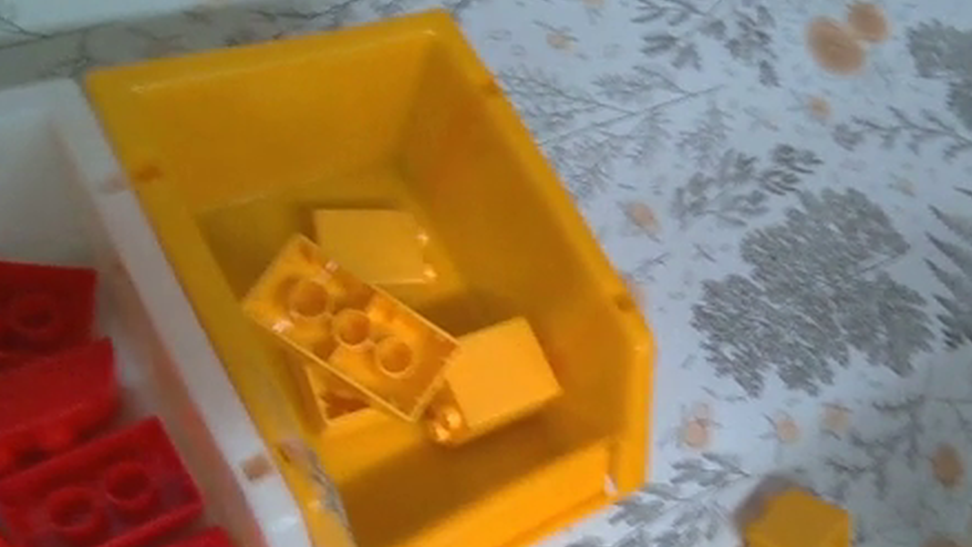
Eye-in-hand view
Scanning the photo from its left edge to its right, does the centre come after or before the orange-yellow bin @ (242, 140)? after
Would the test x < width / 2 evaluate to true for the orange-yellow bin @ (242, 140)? yes
